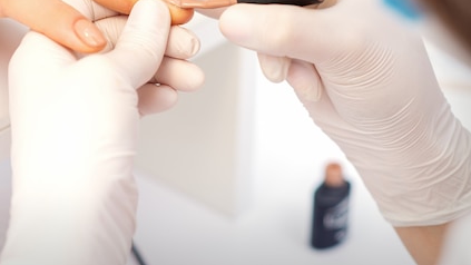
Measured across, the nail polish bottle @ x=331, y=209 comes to 2cm.
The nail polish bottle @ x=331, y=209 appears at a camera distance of 76cm.
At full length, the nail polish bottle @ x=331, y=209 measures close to 5cm.
